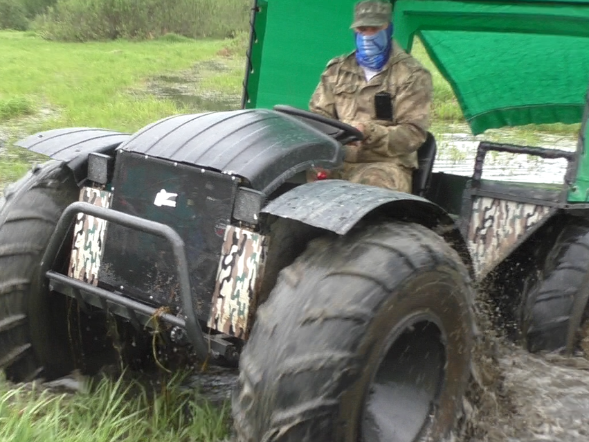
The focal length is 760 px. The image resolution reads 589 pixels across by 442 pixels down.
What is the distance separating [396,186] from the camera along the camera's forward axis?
3.91 meters

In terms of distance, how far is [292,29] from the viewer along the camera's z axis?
16.6 ft

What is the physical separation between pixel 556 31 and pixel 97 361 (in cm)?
380

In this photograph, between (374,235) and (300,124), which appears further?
(300,124)

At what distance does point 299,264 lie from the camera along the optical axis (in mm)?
2493

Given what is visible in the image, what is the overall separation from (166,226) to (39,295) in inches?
29.5

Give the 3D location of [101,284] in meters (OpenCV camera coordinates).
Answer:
(-0.73, 0.24, 2.81)

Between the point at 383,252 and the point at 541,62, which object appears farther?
the point at 541,62

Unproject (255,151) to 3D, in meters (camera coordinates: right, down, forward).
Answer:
(-0.14, -0.25, 2.74)

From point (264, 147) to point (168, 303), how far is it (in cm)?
67

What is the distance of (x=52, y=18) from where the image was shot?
50.5m

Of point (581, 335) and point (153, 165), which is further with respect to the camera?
point (581, 335)

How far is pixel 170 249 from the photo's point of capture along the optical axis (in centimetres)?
263

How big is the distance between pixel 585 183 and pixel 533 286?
654mm

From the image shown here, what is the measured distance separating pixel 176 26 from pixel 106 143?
1934 inches

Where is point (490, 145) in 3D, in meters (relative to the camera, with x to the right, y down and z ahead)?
(1.19, -0.46, 4.76)

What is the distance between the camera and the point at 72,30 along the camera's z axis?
152 ft

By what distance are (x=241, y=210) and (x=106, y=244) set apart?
0.57m

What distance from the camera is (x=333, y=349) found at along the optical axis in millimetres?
2290

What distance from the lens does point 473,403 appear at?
3.25m

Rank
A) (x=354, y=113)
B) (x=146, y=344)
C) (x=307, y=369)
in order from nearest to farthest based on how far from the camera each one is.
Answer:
(x=307, y=369) → (x=146, y=344) → (x=354, y=113)

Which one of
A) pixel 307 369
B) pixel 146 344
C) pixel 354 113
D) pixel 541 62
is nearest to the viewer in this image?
pixel 307 369

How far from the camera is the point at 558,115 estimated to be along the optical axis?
6.20 m
